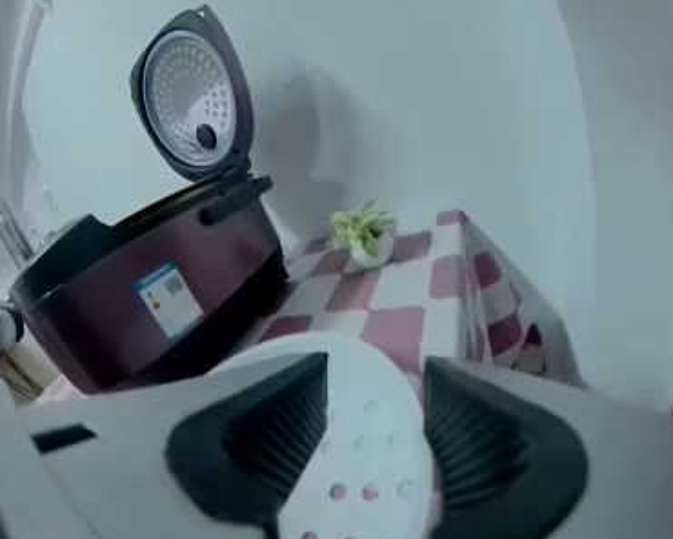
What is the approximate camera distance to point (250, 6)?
36.8 cm

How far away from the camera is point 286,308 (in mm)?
390

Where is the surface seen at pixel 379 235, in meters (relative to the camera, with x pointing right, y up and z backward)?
(0.056, 0.044, -0.359)

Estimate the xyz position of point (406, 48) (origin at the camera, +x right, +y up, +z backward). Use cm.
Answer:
(9.7, 33.3, -32.2)

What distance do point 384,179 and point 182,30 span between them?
1.371ft

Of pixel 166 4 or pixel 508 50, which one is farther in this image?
pixel 166 4

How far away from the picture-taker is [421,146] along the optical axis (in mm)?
403

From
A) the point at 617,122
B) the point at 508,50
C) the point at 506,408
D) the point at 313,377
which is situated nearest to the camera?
the point at 506,408

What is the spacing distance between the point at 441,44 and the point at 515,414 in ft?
1.474

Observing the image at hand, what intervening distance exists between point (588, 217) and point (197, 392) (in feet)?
1.281

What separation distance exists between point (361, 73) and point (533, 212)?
37.4 cm

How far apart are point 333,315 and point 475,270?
9.94 inches

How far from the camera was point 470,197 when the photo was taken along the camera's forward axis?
41.5 cm

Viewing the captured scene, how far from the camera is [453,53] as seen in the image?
299 mm

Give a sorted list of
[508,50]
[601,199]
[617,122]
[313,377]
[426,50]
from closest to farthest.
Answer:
1. [313,377]
2. [617,122]
3. [601,199]
4. [508,50]
5. [426,50]

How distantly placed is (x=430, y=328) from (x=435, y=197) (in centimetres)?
27.6

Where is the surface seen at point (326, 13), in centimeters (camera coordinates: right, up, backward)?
(-3.2, 41.1, -33.4)

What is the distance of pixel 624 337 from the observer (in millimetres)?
276

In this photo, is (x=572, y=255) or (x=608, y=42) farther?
(x=572, y=255)

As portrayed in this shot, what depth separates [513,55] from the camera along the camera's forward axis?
0.261m

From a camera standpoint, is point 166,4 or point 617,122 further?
point 166,4

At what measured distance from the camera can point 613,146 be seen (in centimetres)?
17.2

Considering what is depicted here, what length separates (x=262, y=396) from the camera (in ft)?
0.276
